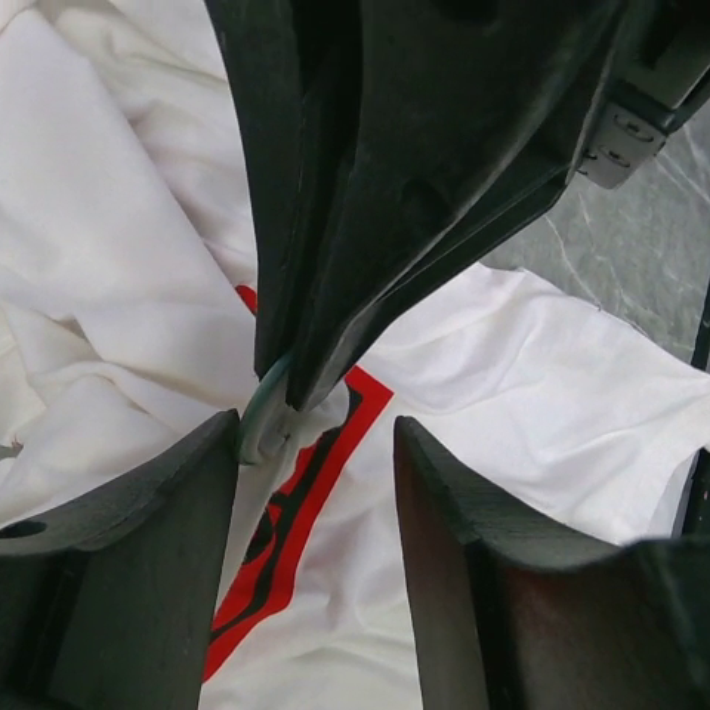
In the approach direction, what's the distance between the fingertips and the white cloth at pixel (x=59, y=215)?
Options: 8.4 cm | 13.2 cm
13.2 cm
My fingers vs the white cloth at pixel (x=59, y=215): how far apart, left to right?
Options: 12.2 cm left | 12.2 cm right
12.2 cm left
